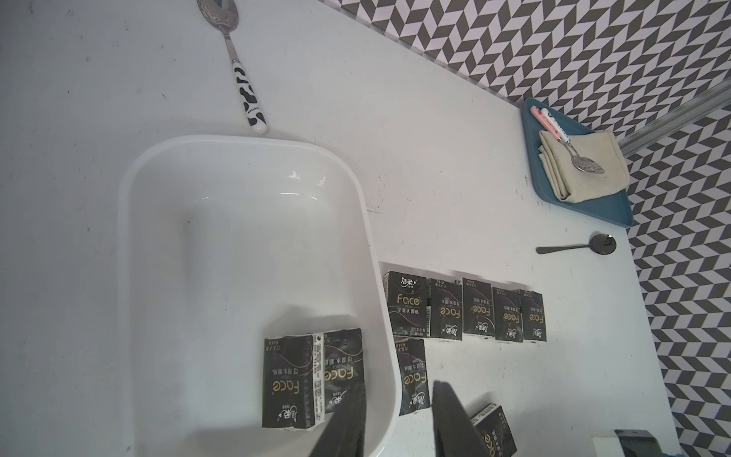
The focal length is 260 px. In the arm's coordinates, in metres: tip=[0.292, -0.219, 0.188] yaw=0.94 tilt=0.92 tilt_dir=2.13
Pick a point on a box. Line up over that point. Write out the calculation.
Box: at (404, 288)
Going straight down, the gripper lands at: (306, 359)
Gap right in the image ≈ 0.104 m
Gap up in the image ≈ 0.064 m
Image right, in the arm's axes = (cos(yaw), sin(yaw)) = (cos(0.94), sin(0.94)) = (0.590, 0.808)
Image up, in the arm's axes = (-sin(yaw), cos(yaw)) = (-0.808, 0.590)
Move = gap right * image right + gap up * image up = 0.104 * (0.590, 0.808) + 0.064 * (-0.808, 0.590) = (0.010, 0.122) m
Target = tip + move = (0.292, -0.219) + (0.010, 0.122) = (0.302, -0.097) m
Distance to move = sqrt(0.010^2 + 0.122^2) = 0.122 m
Lined up to begin with (within 0.02 m)? 0.122 >= 0.02, so no
